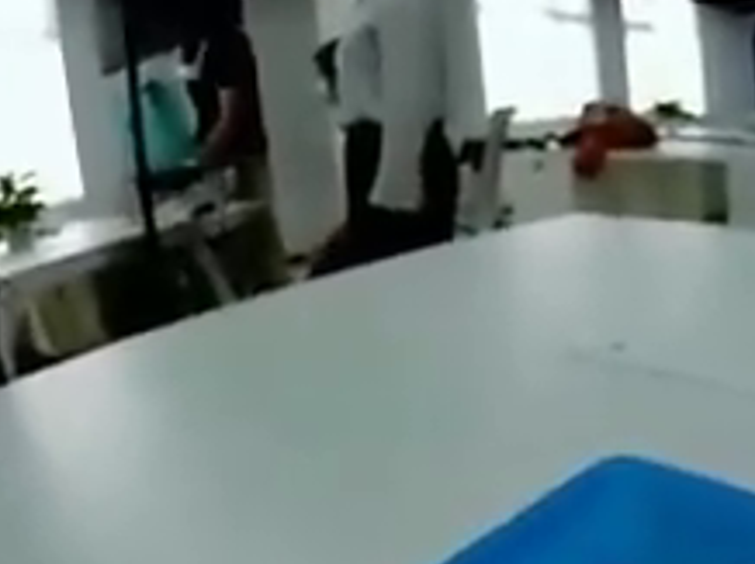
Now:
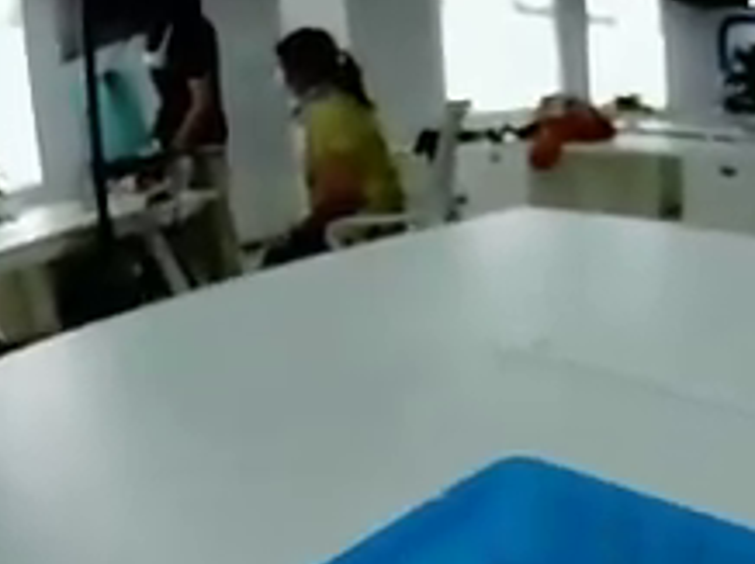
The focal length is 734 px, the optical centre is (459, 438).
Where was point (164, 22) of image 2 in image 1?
[199, 36]
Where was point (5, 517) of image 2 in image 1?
[64, 525]
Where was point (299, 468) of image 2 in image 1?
[376, 474]
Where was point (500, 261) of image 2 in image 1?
[565, 265]
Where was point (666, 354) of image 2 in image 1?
[740, 355]
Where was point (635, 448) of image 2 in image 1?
[721, 449]
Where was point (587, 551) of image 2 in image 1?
[693, 553]
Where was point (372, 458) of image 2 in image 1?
[452, 462]
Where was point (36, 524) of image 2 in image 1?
[98, 532]
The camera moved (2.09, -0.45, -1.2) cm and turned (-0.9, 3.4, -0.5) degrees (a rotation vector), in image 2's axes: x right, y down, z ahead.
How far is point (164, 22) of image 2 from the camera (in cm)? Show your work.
In image 1: (199, 36)
Lens distortion: too large to triangulate
Depth ≈ 139.9 cm
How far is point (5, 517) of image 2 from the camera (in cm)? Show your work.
In image 1: (64, 525)
Lens distortion: too large to triangulate
Depth ≈ 36.6 cm
